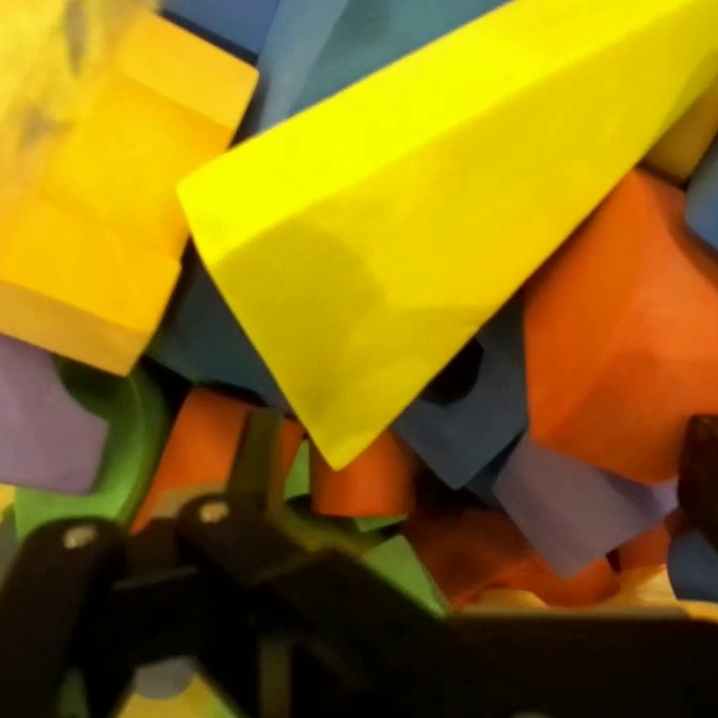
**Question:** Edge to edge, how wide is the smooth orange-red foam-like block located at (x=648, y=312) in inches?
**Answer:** 2.0in wide.

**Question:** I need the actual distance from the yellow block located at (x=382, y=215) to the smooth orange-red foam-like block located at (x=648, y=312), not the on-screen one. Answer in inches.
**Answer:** About 2.2in.

